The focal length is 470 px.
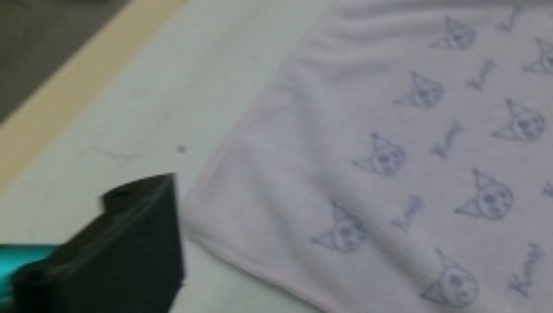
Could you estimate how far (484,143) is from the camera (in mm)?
245

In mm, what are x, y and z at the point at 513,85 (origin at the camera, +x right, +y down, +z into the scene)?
(139, -42, 261)

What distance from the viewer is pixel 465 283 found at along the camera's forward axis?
0.677 ft

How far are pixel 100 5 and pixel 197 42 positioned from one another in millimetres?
1423

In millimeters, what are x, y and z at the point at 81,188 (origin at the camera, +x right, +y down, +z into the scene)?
(-119, 20, 307)

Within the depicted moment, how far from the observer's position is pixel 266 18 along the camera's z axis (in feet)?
1.18

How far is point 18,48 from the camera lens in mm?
1601

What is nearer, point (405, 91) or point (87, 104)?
point (405, 91)

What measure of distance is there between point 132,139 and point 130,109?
28 millimetres

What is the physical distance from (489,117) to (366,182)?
8.0 cm

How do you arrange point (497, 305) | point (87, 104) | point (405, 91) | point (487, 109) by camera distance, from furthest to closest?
point (87, 104) → point (405, 91) → point (487, 109) → point (497, 305)

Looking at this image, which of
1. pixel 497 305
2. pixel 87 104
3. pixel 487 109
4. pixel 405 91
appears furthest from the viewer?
pixel 87 104

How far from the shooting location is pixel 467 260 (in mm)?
212

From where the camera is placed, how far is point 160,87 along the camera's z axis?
0.34 meters

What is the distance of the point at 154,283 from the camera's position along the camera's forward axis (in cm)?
8.8

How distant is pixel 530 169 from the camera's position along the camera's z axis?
229mm

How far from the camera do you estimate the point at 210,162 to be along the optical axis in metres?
0.29

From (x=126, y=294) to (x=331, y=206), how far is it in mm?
181

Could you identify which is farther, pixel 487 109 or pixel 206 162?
pixel 206 162

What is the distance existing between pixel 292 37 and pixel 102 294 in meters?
0.29

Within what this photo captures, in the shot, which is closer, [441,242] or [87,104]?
[441,242]

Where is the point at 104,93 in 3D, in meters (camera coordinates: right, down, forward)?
(-0.120, -0.044, 0.354)

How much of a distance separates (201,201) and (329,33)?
0.15m
